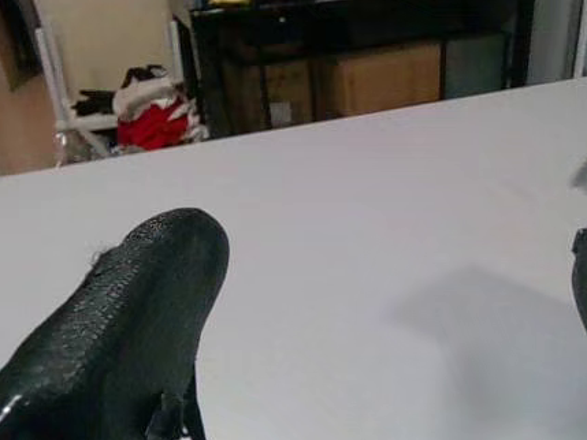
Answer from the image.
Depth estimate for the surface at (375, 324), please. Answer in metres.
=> 0.357 metres
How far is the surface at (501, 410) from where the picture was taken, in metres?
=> 0.284 metres
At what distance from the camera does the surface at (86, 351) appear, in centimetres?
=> 6.5 centimetres
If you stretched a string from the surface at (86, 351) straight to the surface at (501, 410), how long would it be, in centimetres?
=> 26.9 centimetres
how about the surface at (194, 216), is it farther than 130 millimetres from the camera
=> No
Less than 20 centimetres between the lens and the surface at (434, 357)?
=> No
